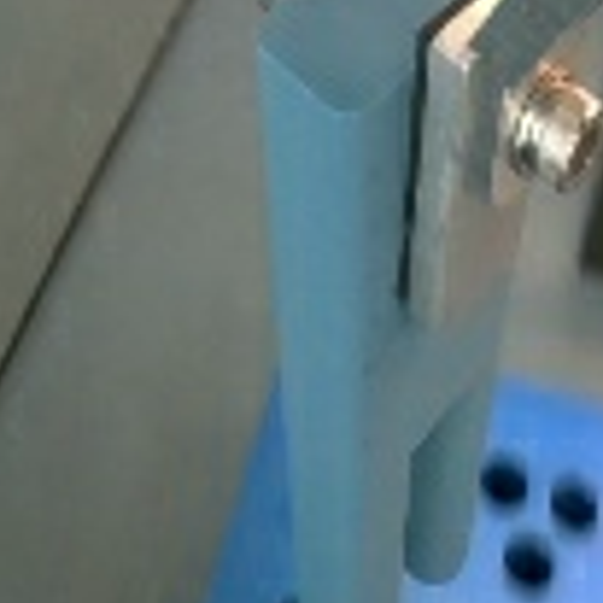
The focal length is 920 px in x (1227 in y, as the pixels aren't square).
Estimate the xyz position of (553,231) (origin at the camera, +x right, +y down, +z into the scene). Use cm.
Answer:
(12.9, -2.7, 46.8)

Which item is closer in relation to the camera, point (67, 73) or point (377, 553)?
point (377, 553)

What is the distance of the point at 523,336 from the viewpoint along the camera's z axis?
43.6 centimetres

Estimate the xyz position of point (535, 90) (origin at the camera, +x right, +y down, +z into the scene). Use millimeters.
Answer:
(29, -19, 115)

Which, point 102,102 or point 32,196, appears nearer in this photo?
point 32,196

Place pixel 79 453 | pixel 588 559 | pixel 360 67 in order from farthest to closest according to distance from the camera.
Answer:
pixel 79 453 → pixel 588 559 → pixel 360 67

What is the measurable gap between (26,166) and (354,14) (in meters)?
0.36

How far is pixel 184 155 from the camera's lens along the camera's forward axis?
1.638 feet

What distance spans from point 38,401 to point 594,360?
0.26 meters

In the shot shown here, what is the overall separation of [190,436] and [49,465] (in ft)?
0.20

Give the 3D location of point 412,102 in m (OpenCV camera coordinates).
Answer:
(0.014, -0.019, 0.120)

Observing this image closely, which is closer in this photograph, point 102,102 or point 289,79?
point 289,79

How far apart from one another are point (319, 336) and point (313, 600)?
7.6cm

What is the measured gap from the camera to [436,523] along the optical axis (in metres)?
0.23

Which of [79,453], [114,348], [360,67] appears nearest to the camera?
[360,67]

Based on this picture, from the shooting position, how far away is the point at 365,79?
11.6cm

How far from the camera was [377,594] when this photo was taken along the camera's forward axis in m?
0.20

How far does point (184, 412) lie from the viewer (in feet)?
1.38

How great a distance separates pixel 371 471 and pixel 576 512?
20.5 centimetres

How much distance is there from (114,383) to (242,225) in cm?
9.3

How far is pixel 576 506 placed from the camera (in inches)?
13.62

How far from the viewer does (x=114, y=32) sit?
1.681ft

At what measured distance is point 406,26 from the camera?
0.12 meters
